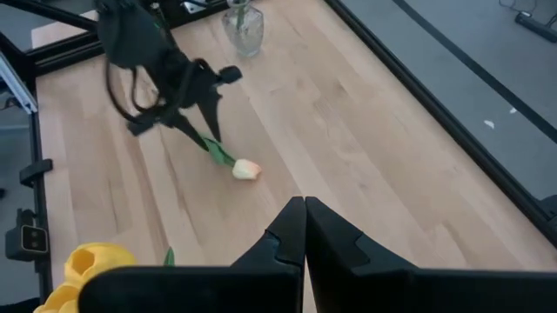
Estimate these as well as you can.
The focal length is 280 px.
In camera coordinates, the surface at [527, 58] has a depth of 170.5 cm.
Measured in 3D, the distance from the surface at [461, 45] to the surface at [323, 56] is 165.7 cm.
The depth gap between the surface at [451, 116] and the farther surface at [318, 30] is 15.3 cm.
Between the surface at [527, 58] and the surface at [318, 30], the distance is 178.5 cm.
